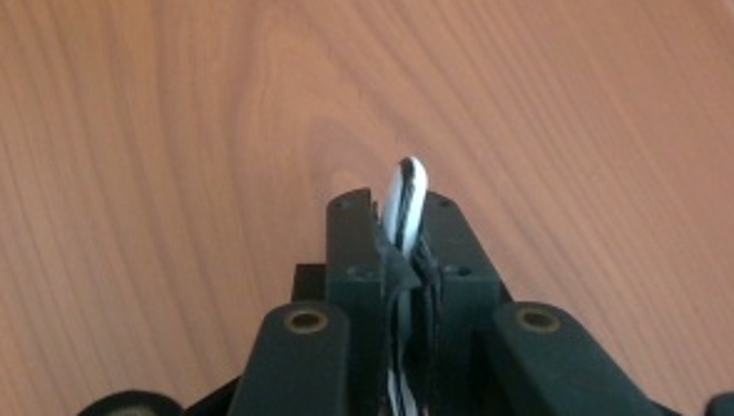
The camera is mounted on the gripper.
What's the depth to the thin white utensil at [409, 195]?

9.3 cm

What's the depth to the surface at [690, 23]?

14.9 cm

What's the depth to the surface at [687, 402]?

13.0 cm

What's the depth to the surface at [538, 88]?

14.6 cm

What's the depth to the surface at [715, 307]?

13.4 cm

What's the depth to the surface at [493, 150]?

14.2 cm

